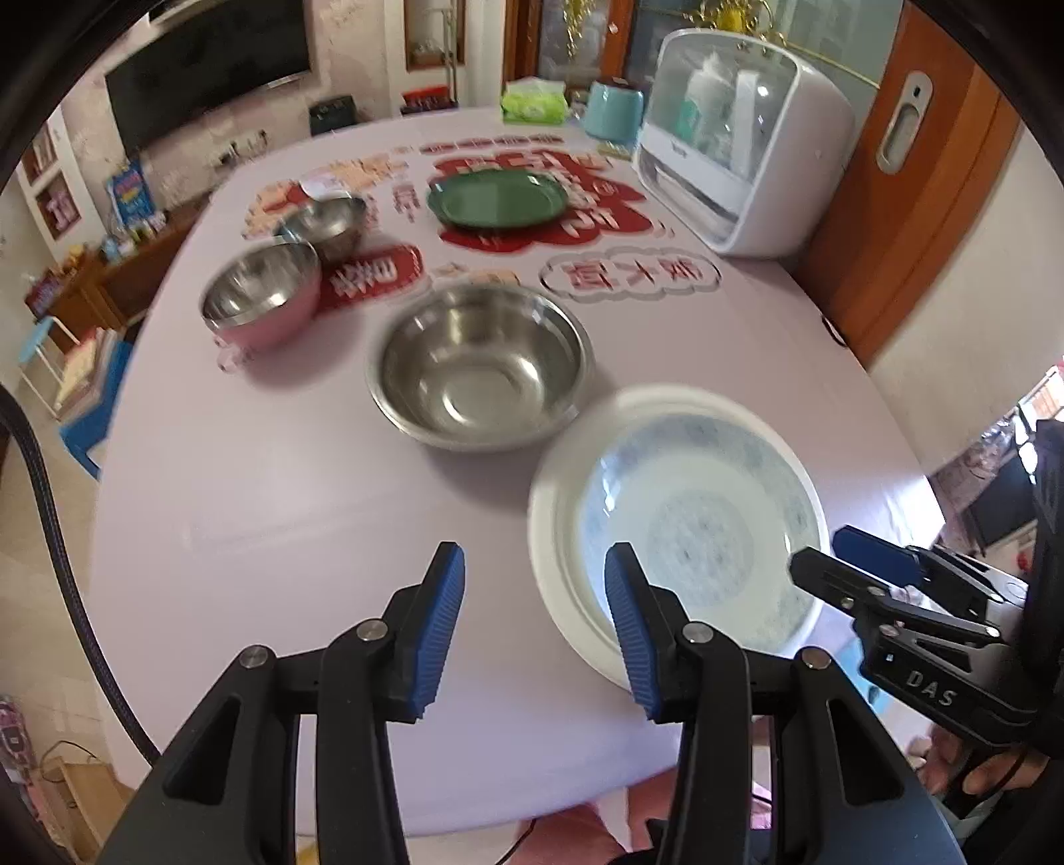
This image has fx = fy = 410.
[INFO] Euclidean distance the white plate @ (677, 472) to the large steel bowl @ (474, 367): 7 inches
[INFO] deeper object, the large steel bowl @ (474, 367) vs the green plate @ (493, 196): the green plate
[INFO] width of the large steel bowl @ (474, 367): 6 inches
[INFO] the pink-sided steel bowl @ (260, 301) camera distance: 12 inches
